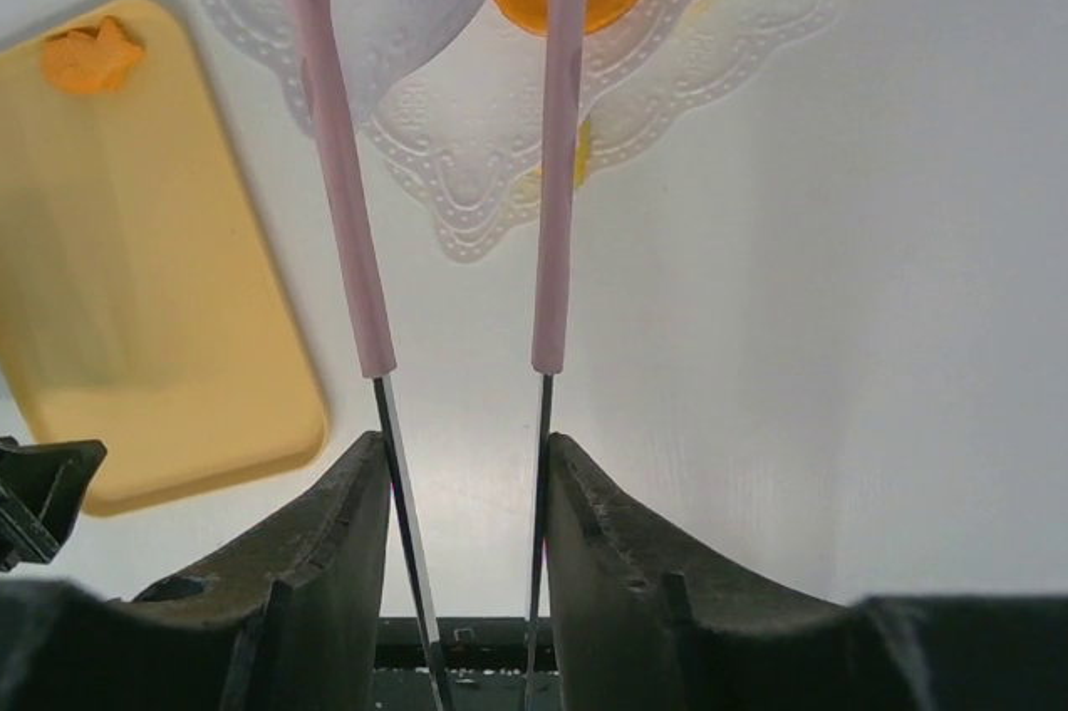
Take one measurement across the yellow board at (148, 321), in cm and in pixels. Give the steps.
Physical span ≈ 31.2 cm
Edges: (22, 44), (223, 485)
Apparent span = √((223 − 22)² + (485 − 44)²) = 485 px
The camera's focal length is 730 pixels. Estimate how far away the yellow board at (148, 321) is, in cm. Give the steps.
Depth = focal length × physical span / apparent span = 730 × 31.2 / 485 = 47.0 cm
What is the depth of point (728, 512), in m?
0.455
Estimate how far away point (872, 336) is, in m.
0.413
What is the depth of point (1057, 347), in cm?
39.9
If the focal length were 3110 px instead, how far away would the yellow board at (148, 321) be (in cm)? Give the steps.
Depth = focal length × physical span / apparent span = 3110 × 31.2 / 485 = 200.1 cm
